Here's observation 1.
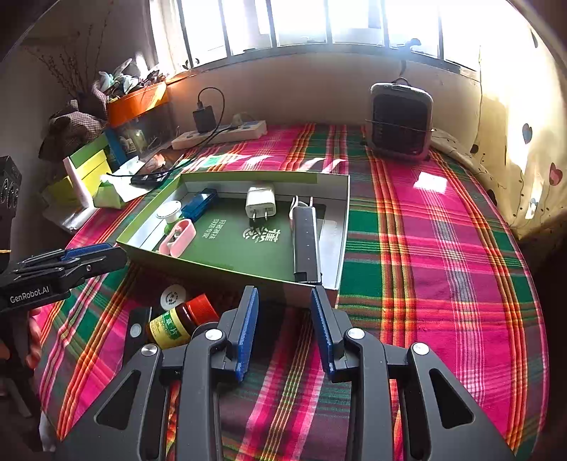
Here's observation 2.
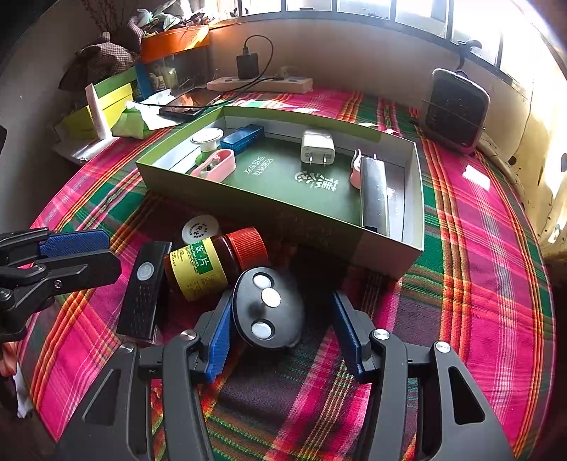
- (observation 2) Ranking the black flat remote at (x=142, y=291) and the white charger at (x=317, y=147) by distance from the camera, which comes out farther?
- the white charger
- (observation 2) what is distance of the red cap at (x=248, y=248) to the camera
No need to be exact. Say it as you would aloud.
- twelve centimetres
